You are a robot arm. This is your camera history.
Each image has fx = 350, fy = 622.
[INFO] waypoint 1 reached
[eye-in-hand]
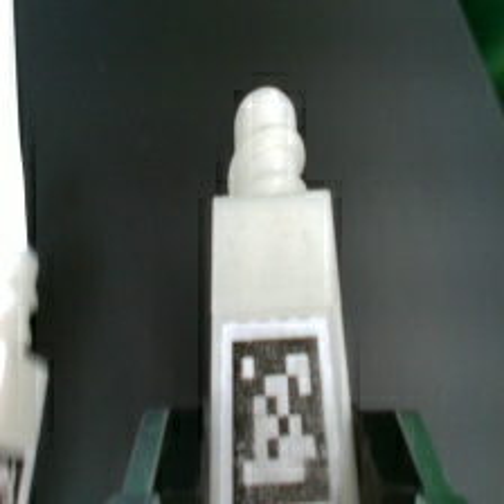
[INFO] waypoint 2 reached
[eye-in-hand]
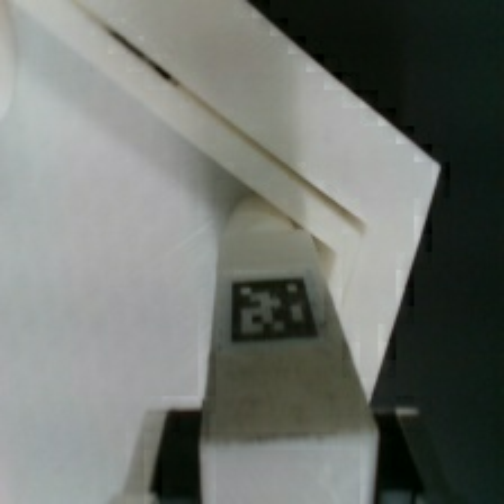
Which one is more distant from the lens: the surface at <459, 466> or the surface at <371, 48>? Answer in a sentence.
Measured from the camera, the farther of the surface at <459, 466> and the surface at <371, 48> is the surface at <459, 466>.
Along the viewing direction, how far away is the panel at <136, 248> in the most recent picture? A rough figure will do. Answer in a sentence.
The panel at <136, 248> in the most recent picture appears at a camera distance of 14 centimeters.
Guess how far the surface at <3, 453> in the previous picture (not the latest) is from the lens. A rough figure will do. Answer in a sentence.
The estimated depth of the surface at <3, 453> in the previous picture (not the latest) from the camera is 13 centimeters.
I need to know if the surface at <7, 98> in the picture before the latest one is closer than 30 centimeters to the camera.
yes
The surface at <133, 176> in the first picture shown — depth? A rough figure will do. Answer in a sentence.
Seen from the camera, the surface at <133, 176> in the first picture shown lies at a depth of 18 centimeters.
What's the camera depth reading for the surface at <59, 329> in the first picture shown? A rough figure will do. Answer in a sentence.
The distance between the lens and the surface at <59, 329> in the first picture shown is 16 centimeters.
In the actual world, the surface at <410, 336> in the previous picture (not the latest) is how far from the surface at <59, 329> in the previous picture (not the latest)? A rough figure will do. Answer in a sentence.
The direct distance between the surface at <410, 336> in the previous picture (not the latest) and the surface at <59, 329> in the previous picture (not the latest) works out to 16 centimeters.
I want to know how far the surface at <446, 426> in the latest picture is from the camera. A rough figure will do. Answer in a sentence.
The estimated depth of the surface at <446, 426> in the latest picture from the camera is 17 centimeters.
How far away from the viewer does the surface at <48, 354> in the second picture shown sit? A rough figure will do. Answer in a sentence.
From the look of it, the surface at <48, 354> in the second picture shown is 15 centimeters from the camera.
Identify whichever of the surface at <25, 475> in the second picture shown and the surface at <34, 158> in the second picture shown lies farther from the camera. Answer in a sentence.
Ranking the surface at <25, 475> in the second picture shown and the surface at <34, 158> in the second picture shown by depth, the farther comes out as the surface at <25, 475> in the second picture shown.
